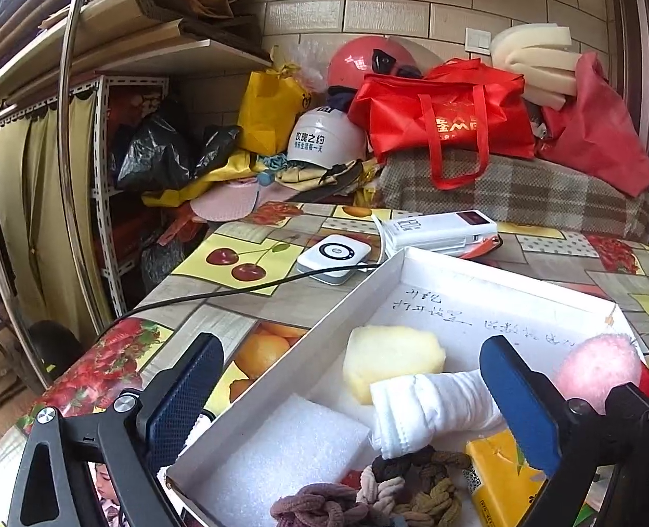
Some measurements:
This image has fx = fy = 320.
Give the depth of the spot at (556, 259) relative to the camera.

39.2 cm

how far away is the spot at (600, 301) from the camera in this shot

22.3 cm

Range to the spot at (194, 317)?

26.2 cm

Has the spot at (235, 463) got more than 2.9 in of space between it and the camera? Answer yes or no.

yes

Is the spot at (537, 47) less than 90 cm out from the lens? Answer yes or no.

yes

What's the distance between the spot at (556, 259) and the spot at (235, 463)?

48.4 cm

